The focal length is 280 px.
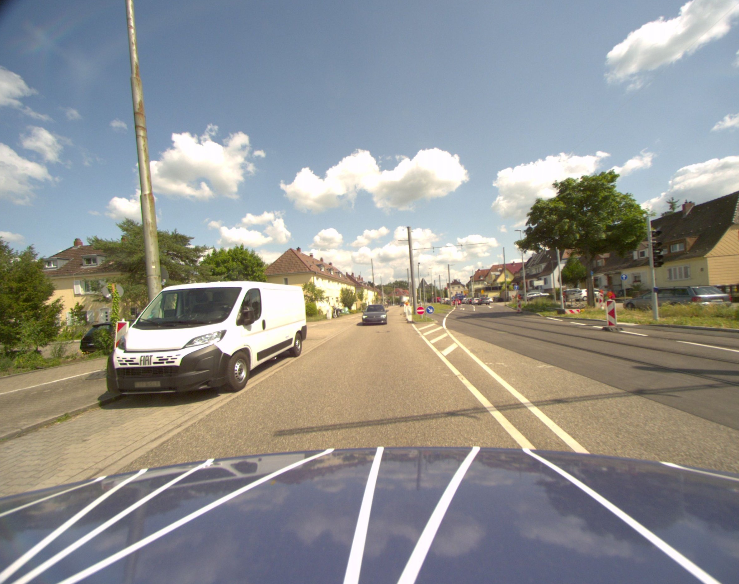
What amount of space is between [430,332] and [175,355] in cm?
1249

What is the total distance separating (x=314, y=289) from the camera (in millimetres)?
35923

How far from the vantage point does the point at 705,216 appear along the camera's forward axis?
28.0 m

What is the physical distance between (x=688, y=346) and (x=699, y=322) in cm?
559

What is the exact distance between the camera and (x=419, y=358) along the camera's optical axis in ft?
27.4

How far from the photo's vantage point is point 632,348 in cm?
813

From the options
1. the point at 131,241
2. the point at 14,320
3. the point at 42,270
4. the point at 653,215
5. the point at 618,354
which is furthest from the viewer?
the point at 131,241

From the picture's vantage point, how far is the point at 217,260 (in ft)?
120

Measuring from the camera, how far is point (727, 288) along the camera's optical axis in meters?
22.1

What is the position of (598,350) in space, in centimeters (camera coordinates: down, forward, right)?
(179, 828, 698)

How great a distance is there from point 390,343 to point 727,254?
3402 centimetres

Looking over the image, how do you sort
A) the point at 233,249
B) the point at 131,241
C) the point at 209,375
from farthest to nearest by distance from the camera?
the point at 233,249, the point at 131,241, the point at 209,375

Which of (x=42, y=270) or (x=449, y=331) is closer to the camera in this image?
(x=42, y=270)

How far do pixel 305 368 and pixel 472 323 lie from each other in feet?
49.1

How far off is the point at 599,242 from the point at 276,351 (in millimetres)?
22692

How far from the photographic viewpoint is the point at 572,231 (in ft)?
63.5

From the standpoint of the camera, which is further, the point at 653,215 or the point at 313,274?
the point at 313,274

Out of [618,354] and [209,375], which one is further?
[618,354]

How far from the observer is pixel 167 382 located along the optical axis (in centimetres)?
453

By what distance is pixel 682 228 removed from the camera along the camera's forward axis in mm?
29823

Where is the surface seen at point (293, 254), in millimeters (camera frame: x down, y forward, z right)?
(-5400, 42144, -11015)

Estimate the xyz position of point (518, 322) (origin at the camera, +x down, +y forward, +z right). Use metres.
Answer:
(2.04, 18.29, 9.88)

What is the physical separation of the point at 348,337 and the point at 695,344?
12.3 meters
